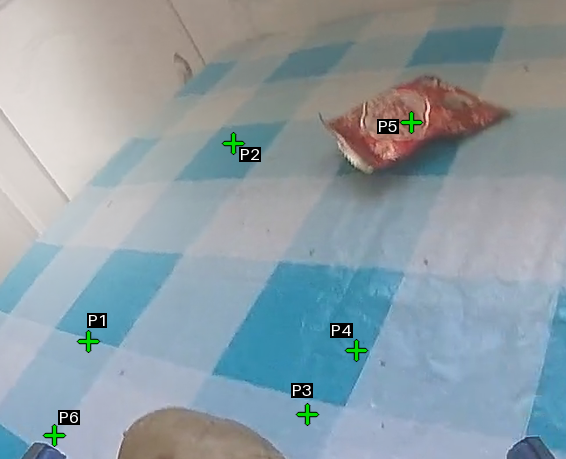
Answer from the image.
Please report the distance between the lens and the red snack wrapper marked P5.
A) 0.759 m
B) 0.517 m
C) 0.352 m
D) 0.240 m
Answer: D
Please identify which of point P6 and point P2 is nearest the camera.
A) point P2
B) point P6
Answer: B
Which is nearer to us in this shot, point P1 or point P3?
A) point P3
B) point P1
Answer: A
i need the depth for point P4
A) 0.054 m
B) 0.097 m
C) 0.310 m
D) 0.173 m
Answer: D
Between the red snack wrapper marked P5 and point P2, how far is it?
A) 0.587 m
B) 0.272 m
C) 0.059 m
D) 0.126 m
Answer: D
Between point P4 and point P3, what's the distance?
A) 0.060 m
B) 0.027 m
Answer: B
